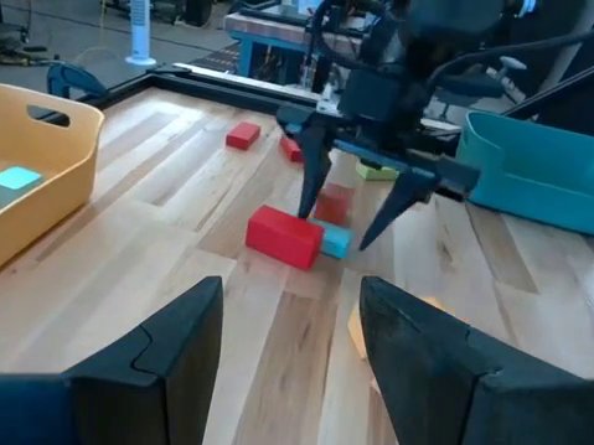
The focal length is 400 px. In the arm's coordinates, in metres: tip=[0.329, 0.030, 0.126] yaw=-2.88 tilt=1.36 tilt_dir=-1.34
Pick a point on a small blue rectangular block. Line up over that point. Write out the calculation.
Small blue rectangular block: pixel (337, 234)
Where the gripper would land: below the picture
Offset right in the picture: about 0.077 m
Offset up in the picture: about 0.221 m
Picture right, in the arm's axes = (cos(yaw), sin(yaw)) = (cos(-2.88), sin(-2.88)) = (-0.966, -0.259)
Picture up, in the arm's axes = (-sin(yaw), cos(yaw)) = (0.259, -0.966)
Move = offset right * picture right + offset up * picture up = 0.077 * (-0.966, -0.259) + 0.221 * (0.259, -0.966) = (-0.017, -0.233) m
Target = tip + move = (0.329, 0.030) + (-0.017, -0.233) = (0.312, -0.203) m
Distance to move = sqrt((-0.017)^2 + (-0.233)^2) = 0.234 m
Lined up before moving (within 0.02 m)? 0.234 >= 0.02, so no
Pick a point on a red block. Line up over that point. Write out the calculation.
Red block: pixel (283, 236)
Where the gripper would land: below the picture
Offset right in the picture: about 0.024 m
Offset up in the picture: about 0.192 m
Picture right, in the arm's axes = (cos(yaw), sin(yaw)) = (cos(-2.88), sin(-2.88)) = (-0.966, -0.259)
Picture up, in the arm's axes = (-sin(yaw), cos(yaw)) = (0.259, -0.966)
Move = offset right * picture right + offset up * picture up = 0.024 * (-0.966, -0.259) + 0.192 * (0.259, -0.966) = (0.027, -0.192) m
Target = tip + move = (0.329, 0.030) + (0.027, -0.192) = (0.356, -0.162) m
Distance to move = sqrt(0.027^2 + (-0.192)^2) = 0.194 m
Lined up before moving (within 0.02 m)? 0.194 >= 0.02, so no
